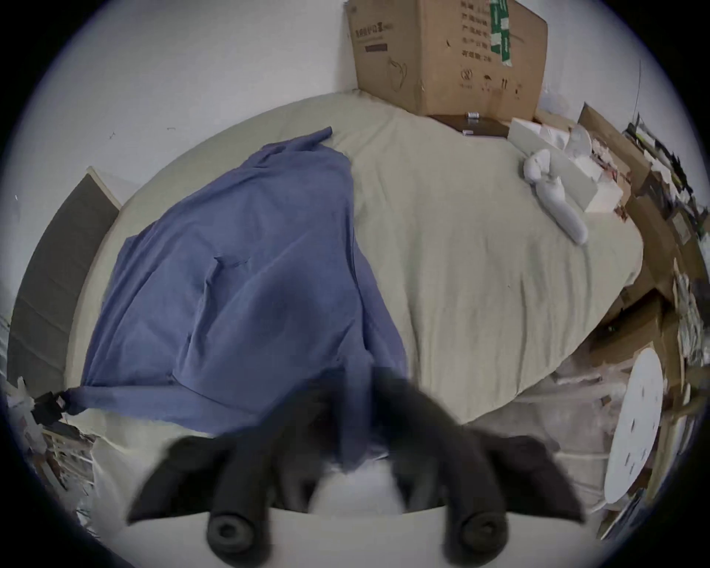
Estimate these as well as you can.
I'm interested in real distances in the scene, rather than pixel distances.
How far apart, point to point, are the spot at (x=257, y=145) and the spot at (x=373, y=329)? 54.2 centimetres
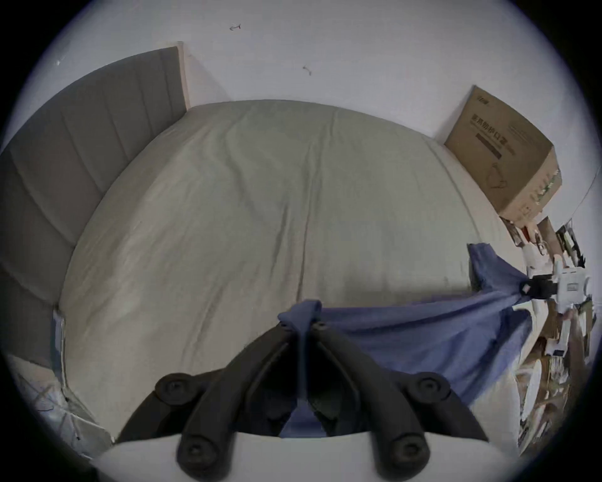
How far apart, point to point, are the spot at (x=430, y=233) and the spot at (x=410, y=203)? 8.3 centimetres
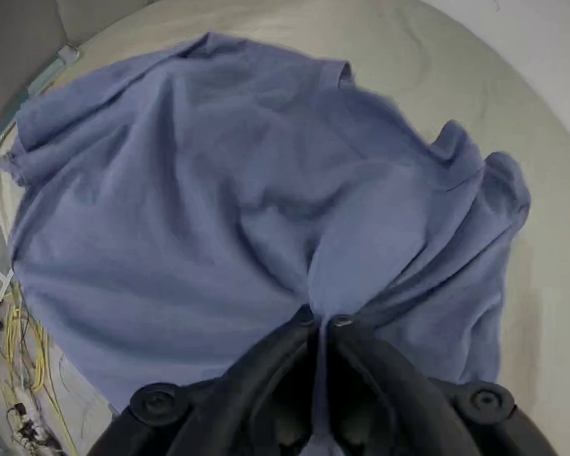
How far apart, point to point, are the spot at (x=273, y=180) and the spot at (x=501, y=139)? 31.4 centimetres
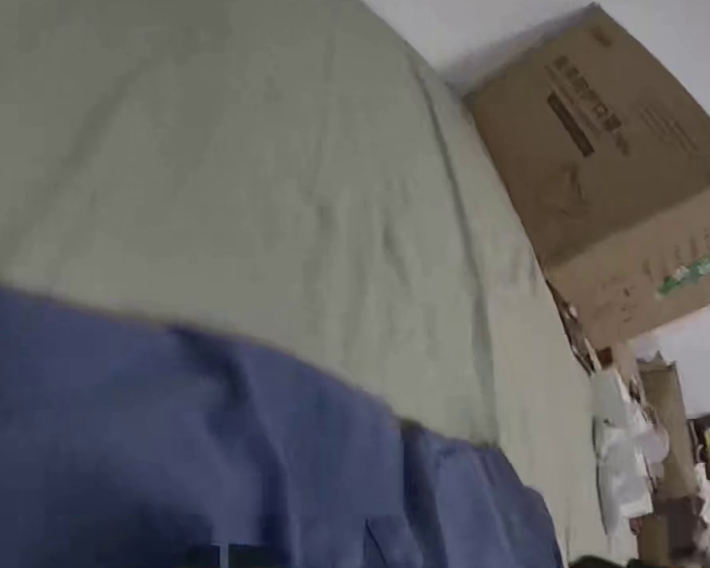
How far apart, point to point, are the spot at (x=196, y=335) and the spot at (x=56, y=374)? 5.6 centimetres
